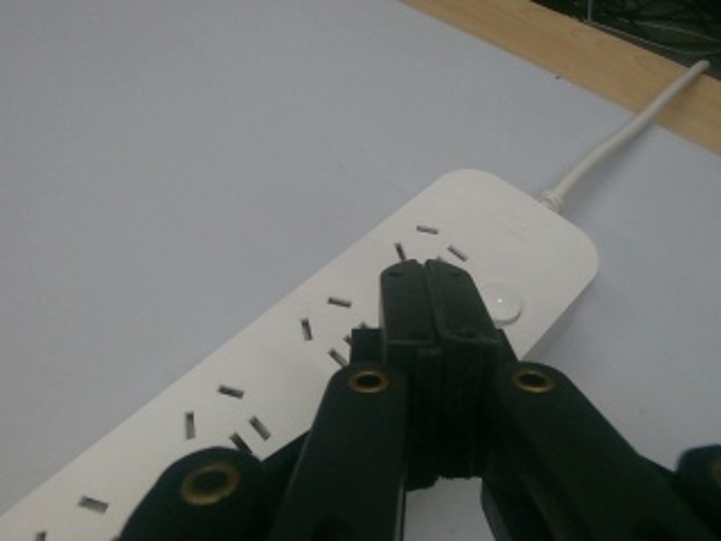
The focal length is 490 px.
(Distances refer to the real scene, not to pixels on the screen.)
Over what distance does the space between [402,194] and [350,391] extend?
16.7 cm

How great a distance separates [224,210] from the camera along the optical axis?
0.22 meters

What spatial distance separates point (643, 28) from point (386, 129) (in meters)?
1.87

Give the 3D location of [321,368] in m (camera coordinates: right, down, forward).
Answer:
(-0.011, 0.029, 0.143)

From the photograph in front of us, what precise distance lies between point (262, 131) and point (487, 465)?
218 mm

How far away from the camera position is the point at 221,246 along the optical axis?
0.692 ft

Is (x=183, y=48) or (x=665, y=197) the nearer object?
(x=665, y=197)

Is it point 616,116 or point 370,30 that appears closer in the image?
point 616,116

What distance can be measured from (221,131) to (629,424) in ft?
0.73

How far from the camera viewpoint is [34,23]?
31.8 centimetres

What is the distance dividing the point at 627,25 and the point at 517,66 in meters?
1.78

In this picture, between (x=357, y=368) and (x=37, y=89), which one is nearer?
(x=357, y=368)

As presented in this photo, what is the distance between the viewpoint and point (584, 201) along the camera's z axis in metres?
0.22

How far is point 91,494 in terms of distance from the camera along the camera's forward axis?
0.12 metres

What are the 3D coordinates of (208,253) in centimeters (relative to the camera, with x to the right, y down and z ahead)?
(-6.4, -0.7, 20.9)

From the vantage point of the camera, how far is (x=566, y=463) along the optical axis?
2.15 inches

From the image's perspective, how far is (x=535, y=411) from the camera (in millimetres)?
64

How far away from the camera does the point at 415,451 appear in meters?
0.08

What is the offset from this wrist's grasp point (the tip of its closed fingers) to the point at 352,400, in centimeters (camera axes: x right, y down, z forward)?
(-1.2, 1.2, -4.4)

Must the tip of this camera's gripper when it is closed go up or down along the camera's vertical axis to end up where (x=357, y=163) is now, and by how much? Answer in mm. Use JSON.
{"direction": "up", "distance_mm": 59}

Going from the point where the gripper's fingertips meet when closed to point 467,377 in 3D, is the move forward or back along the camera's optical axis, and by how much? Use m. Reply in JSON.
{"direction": "back", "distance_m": 0.036}

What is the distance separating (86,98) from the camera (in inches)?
10.75

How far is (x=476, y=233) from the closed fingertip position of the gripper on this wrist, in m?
0.07

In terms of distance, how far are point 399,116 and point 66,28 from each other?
9.05 inches

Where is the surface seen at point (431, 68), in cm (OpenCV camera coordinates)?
(4.1, -11.7, 28.4)

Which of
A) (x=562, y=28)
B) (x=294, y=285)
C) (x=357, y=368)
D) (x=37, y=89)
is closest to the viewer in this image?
(x=357, y=368)

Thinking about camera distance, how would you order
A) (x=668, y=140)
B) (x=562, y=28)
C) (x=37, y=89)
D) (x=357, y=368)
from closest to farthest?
(x=357, y=368), (x=668, y=140), (x=37, y=89), (x=562, y=28)
